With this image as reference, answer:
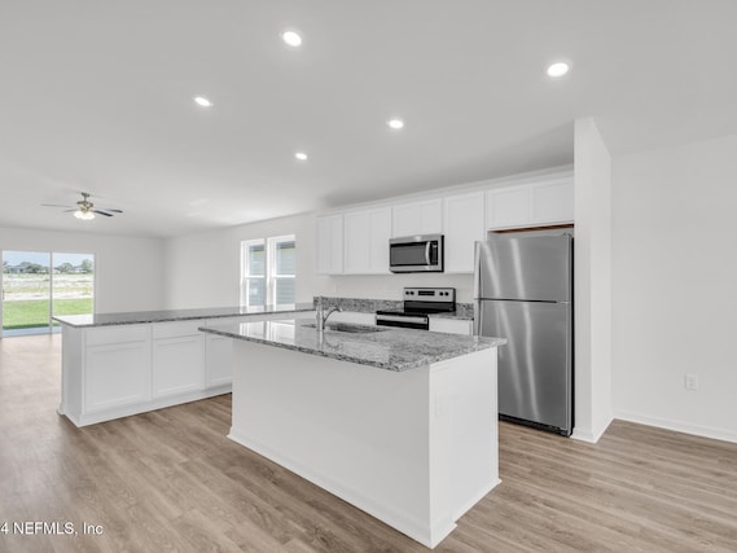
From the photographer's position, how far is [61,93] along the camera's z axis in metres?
3.33

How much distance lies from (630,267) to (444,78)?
243 centimetres

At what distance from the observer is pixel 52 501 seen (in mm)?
2194

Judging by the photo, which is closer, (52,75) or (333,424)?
(333,424)

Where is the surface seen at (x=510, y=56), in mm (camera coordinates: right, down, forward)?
(851, -1312, 2301)

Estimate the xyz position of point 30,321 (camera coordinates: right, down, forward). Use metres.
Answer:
(-7.30, 0.98, 8.54)

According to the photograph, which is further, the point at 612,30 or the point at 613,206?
the point at 613,206

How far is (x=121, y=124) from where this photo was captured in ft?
12.6

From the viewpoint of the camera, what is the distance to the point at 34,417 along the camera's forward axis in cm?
351

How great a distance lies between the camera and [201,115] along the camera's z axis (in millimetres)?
3506

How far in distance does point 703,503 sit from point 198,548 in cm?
268

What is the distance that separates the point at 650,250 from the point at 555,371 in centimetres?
142

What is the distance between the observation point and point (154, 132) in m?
3.94

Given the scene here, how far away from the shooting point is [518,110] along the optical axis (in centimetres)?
289

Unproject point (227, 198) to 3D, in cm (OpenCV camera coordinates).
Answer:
(-217, -120, 604)

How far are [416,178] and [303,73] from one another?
2.15 meters

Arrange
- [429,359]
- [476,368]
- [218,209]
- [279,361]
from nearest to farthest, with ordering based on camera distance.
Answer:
[429,359], [476,368], [279,361], [218,209]

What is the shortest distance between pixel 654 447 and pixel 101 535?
11.8ft

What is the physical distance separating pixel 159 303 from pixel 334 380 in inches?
376

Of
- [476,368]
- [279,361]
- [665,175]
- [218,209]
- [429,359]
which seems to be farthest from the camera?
[218,209]

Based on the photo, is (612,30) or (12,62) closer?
(612,30)

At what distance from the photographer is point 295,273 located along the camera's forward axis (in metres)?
6.83

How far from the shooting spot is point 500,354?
3.46 m
